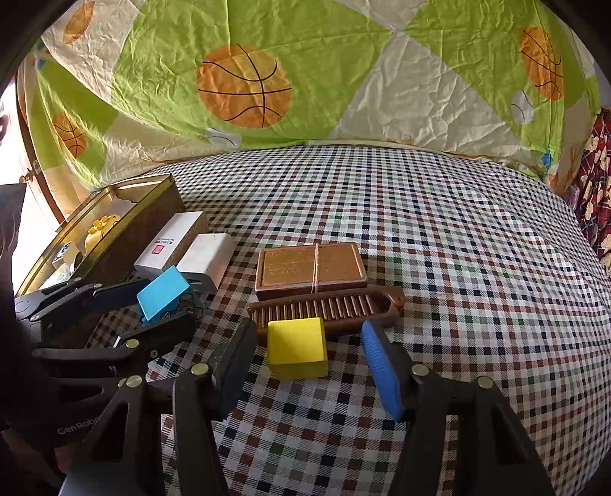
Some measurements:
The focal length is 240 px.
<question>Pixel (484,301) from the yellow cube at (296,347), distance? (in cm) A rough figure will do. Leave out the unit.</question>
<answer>15</answer>
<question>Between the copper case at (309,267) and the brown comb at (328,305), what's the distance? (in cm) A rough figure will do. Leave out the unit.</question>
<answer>3</answer>
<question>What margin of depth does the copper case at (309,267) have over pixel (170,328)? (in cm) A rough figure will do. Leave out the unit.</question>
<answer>4</answer>
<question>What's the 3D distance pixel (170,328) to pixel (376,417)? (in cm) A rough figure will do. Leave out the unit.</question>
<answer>12</answer>
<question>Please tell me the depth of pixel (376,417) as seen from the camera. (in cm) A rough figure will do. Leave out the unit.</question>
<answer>10</answer>
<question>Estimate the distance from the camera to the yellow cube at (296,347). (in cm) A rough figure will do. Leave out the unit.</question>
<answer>11</answer>
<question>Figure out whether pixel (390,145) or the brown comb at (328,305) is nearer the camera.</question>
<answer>brown comb at (328,305)</answer>
